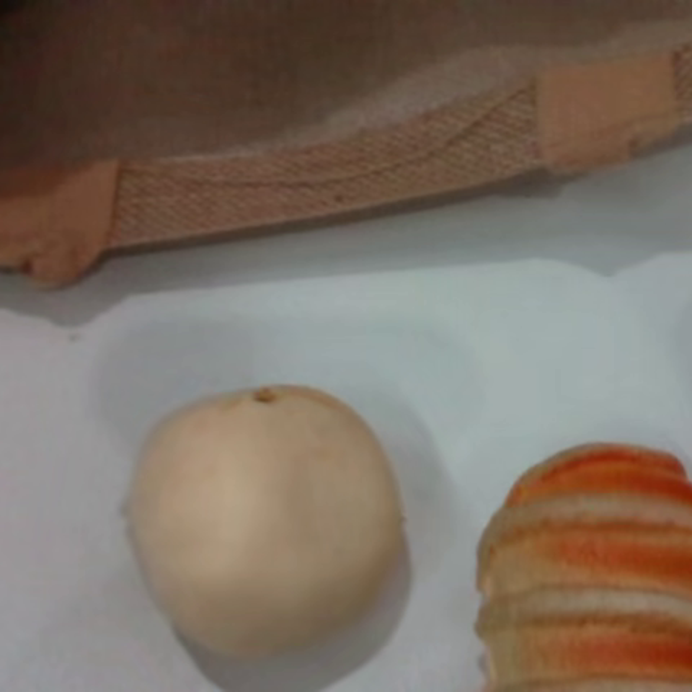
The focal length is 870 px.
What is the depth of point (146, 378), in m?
0.26
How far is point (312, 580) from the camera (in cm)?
19.1
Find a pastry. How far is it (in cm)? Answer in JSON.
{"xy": [264, 518], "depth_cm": 18.9}
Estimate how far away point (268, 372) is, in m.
0.26
